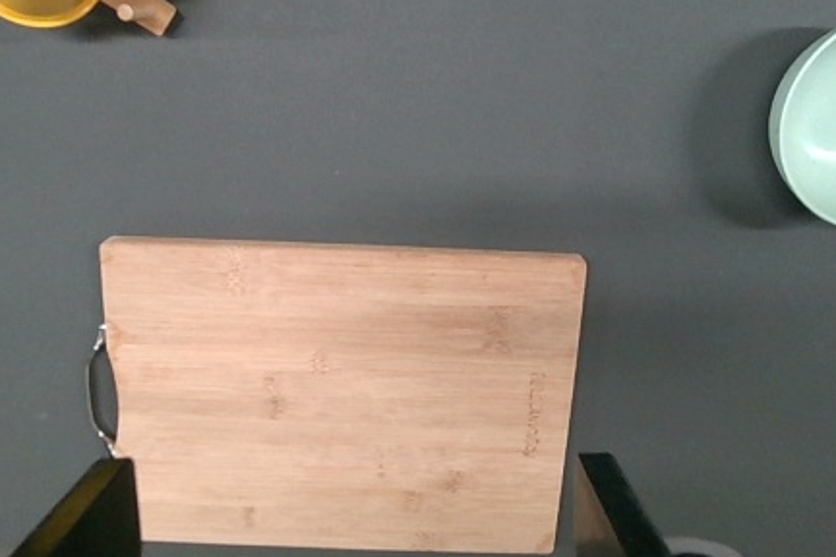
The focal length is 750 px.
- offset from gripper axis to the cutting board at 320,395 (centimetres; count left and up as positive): (+5.2, -9.5)
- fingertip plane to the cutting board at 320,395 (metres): 0.367
